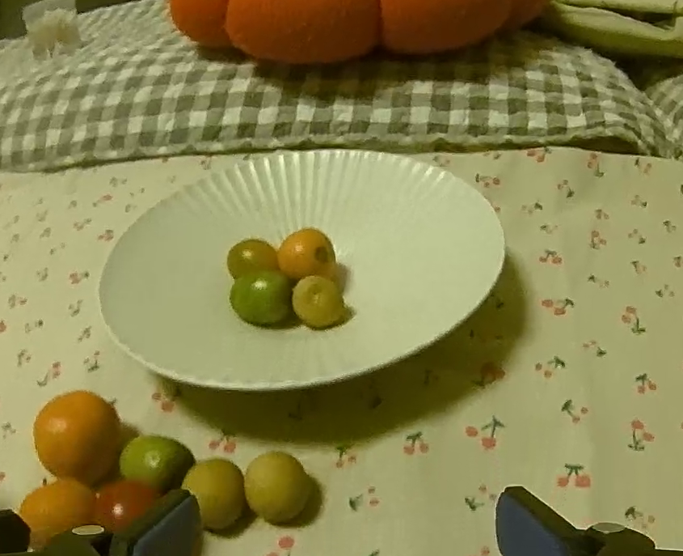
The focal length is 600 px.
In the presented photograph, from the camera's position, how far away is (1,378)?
31.0 centimetres

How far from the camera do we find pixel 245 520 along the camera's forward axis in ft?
0.735

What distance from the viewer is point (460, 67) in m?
0.487

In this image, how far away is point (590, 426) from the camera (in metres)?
0.243

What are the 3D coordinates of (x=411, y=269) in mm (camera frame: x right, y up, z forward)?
(38, 5, 323)

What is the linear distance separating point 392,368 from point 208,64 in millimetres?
370

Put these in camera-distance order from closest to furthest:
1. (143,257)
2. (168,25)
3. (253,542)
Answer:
(253,542) < (143,257) < (168,25)

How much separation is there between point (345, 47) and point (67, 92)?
10.97 inches

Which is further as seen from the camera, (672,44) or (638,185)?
(672,44)

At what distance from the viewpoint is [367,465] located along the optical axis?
0.240 m

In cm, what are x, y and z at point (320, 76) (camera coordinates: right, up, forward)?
(-1.8, 17.2, 49.5)

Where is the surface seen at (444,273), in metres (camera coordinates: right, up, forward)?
(0.052, 0.002, 0.302)

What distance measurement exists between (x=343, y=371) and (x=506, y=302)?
12.3cm

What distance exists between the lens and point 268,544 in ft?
0.703

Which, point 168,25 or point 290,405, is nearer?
point 290,405

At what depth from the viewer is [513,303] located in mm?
316

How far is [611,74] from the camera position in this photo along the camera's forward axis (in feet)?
1.652

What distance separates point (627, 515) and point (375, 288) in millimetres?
175

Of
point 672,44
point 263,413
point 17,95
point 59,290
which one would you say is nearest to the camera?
point 263,413

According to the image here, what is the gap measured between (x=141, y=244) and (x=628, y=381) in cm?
27.0

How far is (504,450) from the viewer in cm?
23.9

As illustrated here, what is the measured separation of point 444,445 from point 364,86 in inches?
13.09

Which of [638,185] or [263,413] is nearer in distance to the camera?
[263,413]
